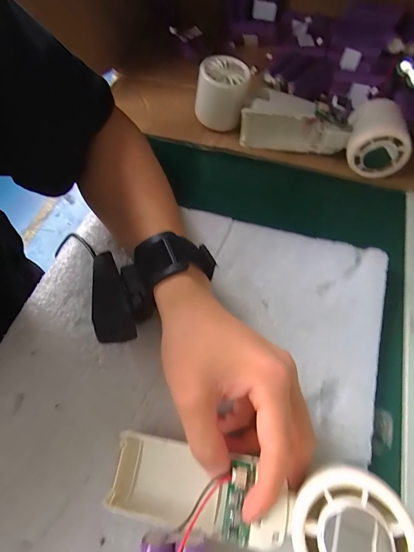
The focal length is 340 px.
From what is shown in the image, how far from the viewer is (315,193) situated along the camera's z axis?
37.1cm

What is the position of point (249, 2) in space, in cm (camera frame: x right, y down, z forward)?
(5.9, -37.5, 46.9)

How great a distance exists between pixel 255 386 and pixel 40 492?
0.517 feet

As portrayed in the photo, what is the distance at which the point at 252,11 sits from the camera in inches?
18.80

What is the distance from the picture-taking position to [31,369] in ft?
0.83

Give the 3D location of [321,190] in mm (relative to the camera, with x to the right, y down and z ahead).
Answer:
(123, -92, 368)

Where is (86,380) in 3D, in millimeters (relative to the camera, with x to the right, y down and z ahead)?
(-88, 76, 249)

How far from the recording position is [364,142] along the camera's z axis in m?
0.33

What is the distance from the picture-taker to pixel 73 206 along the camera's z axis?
50.92 inches

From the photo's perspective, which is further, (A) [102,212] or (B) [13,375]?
(A) [102,212]

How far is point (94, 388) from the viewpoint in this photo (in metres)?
0.25

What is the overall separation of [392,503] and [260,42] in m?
0.54

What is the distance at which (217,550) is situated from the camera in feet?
0.65

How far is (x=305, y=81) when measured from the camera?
0.45 m

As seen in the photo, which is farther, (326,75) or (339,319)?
(326,75)

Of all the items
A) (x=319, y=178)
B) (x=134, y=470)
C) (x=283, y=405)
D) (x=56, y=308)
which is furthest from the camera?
(x=319, y=178)

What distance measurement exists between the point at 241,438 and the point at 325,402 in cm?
6.8

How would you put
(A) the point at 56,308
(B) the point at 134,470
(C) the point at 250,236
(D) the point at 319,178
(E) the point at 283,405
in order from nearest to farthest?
(E) the point at 283,405 < (B) the point at 134,470 < (A) the point at 56,308 < (C) the point at 250,236 < (D) the point at 319,178

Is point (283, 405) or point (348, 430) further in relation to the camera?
point (348, 430)

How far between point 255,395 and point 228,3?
0.49 meters

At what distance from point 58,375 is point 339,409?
0.669 feet

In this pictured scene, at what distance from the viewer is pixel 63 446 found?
231mm
